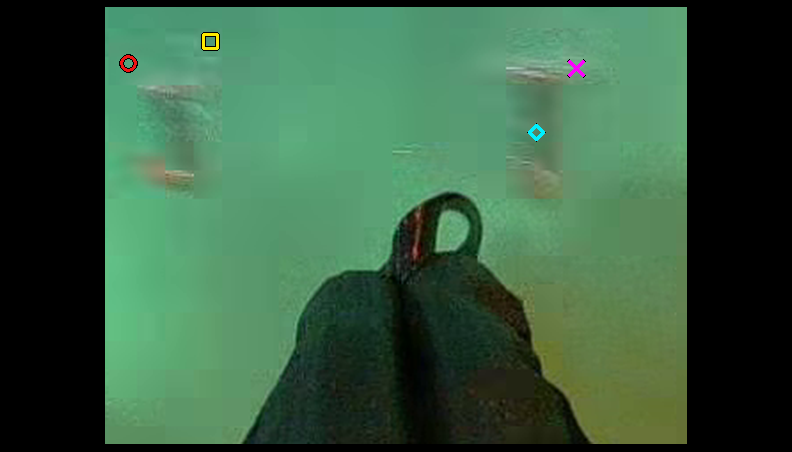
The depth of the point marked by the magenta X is 141mm.
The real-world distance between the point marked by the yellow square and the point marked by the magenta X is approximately 84mm.
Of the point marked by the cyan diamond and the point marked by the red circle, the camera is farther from the point marked by the red circle.
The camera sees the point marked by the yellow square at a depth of 168mm.
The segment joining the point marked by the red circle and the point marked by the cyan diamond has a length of 104mm.
